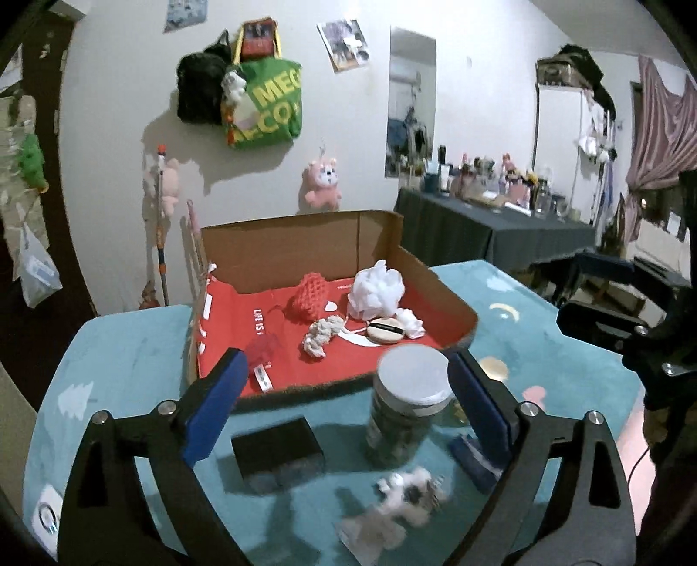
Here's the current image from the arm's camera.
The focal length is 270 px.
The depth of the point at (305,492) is 18.9 cm.
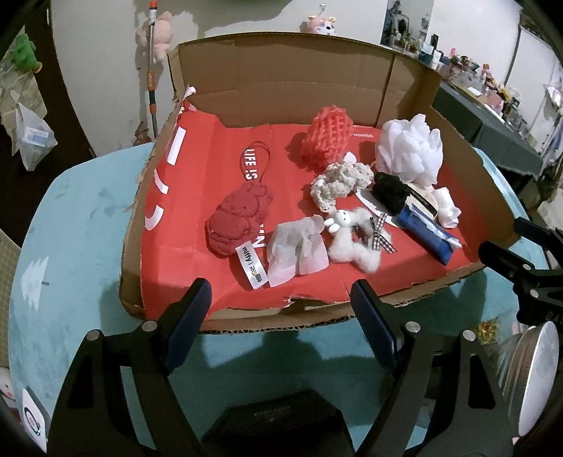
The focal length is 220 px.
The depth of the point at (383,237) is 17.4 cm.
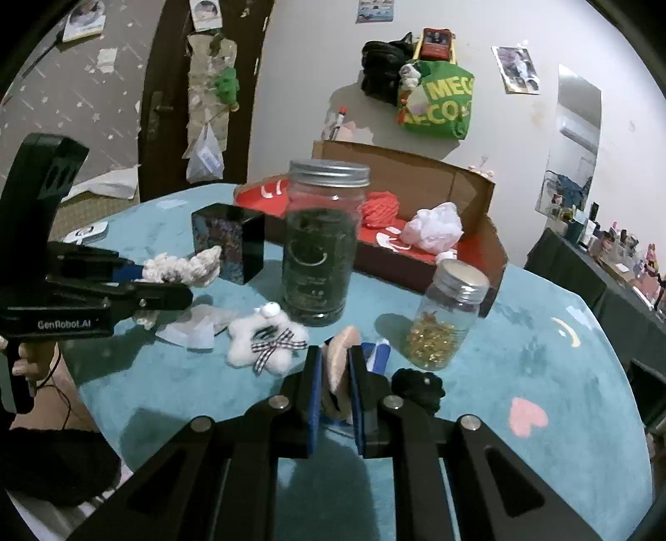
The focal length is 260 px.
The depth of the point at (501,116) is 80.3 cm.
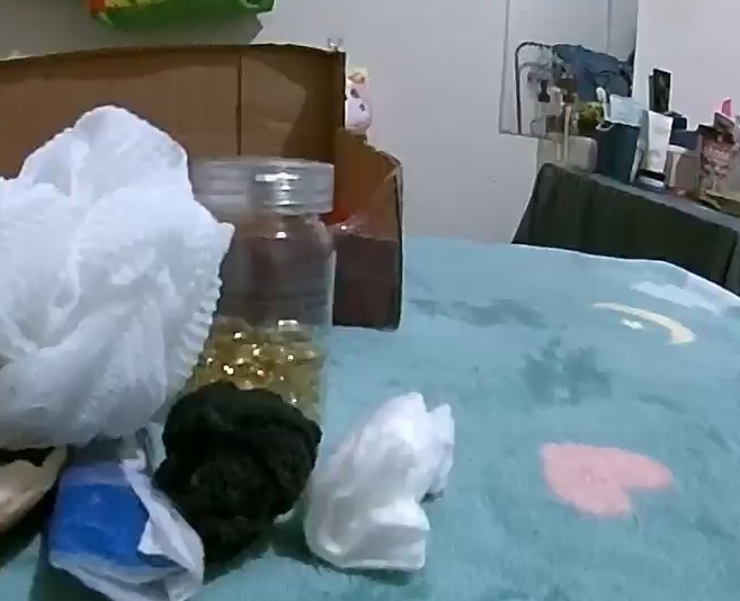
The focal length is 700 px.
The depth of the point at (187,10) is 113.1 cm.
